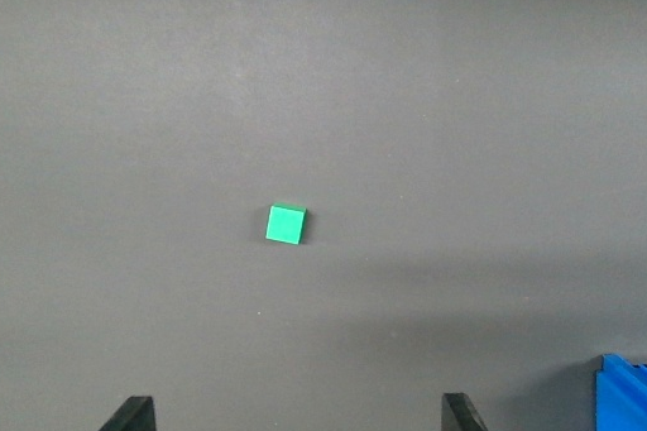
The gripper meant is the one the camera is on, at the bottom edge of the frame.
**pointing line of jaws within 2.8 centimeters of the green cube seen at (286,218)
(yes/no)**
no

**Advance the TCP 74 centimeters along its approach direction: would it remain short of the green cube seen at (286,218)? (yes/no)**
no

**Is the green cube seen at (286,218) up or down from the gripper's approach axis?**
up

